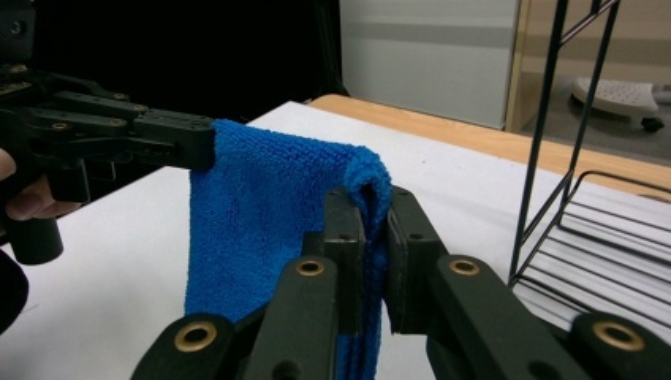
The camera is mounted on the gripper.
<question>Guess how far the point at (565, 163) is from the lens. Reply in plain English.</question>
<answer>Around 16.4 inches.</answer>
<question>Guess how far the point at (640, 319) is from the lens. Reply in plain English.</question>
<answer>Around 9.4 inches.</answer>
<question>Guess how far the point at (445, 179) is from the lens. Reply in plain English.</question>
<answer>Around 15.7 inches.</answer>
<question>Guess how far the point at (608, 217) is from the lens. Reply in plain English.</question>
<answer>Around 12.3 inches.</answer>
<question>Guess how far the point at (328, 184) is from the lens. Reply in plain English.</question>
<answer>Around 4.8 inches.</answer>
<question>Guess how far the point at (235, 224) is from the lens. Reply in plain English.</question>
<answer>Around 6.7 inches.</answer>
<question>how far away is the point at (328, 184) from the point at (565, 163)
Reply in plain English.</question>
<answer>About 16.1 inches, straight-line.</answer>
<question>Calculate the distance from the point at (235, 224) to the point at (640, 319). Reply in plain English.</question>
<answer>They're about 11.0 inches apart.</answer>
